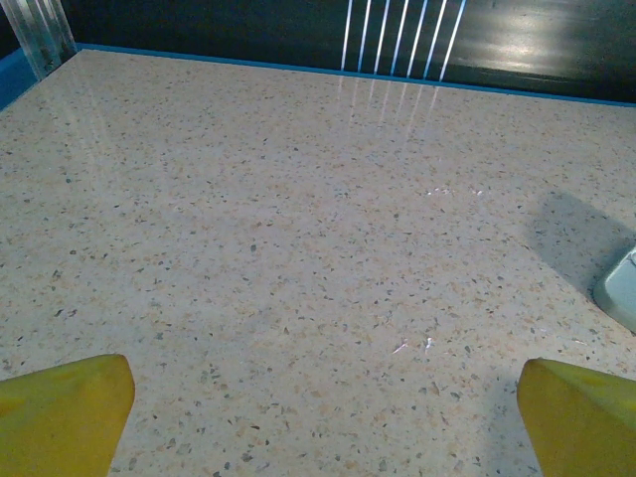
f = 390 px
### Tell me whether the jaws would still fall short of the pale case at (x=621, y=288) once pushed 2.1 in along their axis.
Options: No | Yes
Yes

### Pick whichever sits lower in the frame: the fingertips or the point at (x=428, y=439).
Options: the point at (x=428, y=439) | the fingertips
the point at (x=428, y=439)

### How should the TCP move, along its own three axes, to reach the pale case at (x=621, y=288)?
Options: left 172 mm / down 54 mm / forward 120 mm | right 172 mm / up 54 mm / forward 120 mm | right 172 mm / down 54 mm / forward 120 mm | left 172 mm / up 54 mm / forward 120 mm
right 172 mm / down 54 mm / forward 120 mm

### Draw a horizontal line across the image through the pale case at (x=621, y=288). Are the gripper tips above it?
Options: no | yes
no

